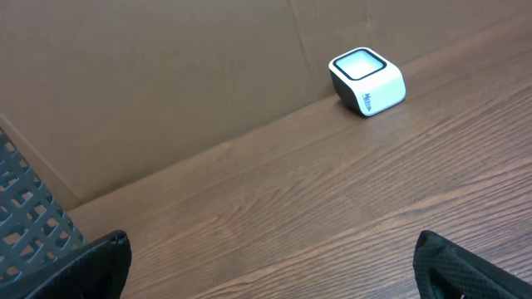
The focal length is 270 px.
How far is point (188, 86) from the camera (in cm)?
59.2
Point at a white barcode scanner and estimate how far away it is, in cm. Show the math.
Location: (368, 82)
Edge pixels: (338, 95), (395, 66)
Size in pixels = √((395 - 338)² + (95 - 66)²) = 64 px
True size ≈ 11.1 cm
Depth = focal length · true size / size in pixels = 270 · 11.1 / 64 = 46.8 cm
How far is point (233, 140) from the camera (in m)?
0.623
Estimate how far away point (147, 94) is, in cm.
59.1
